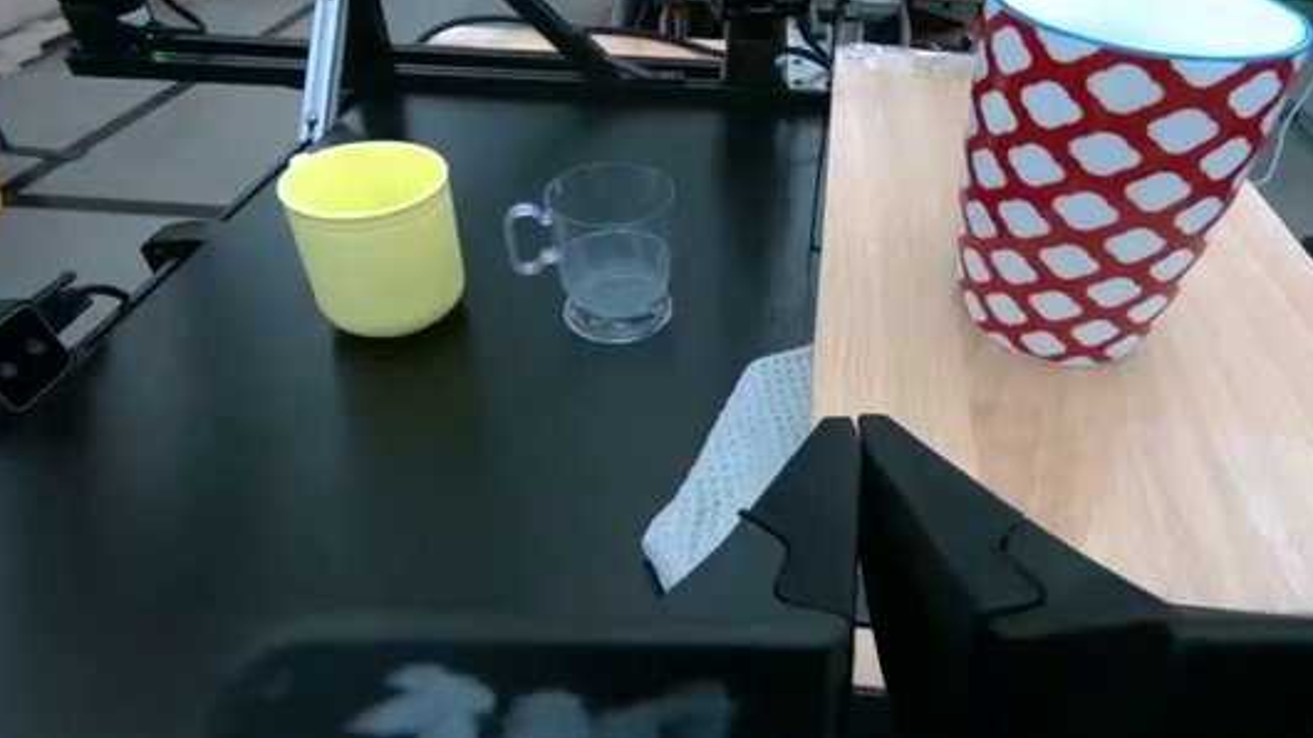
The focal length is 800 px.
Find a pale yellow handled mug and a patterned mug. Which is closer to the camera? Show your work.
Pale yellow handled mug: pixel (365, 191), depth ≈ 46.5 cm
Patterned mug: pixel (1135, 68), depth ≈ 19.0 cm
Compare the depths: 19.0 < 46.5
Answer: patterned mug
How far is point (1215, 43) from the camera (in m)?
0.209
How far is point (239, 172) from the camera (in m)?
2.390
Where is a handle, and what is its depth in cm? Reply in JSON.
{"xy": [526, 209], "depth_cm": 45.1}
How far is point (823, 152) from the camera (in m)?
0.687
